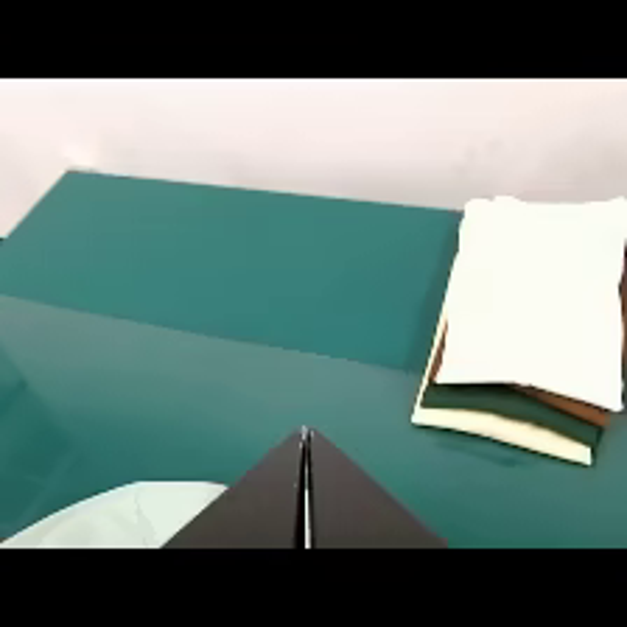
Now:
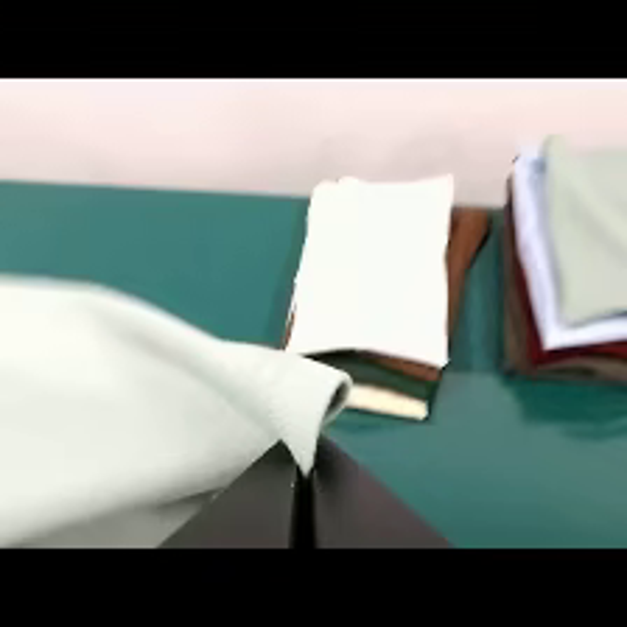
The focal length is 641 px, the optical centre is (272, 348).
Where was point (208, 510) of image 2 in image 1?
on the gripper
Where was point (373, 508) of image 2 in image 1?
on the gripper
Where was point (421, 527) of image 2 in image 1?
on the gripper
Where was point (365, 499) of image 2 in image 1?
on the gripper
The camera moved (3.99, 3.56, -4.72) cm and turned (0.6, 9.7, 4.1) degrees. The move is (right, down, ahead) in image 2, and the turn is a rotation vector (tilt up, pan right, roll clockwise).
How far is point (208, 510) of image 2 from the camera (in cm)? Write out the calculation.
In image 1: it moves with the camera, so can't triangulate
Estimated depth ≈ 11.8 cm
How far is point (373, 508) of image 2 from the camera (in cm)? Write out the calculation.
In image 1: it moves with the camera, so can't triangulate
Estimated depth ≈ 11.8 cm
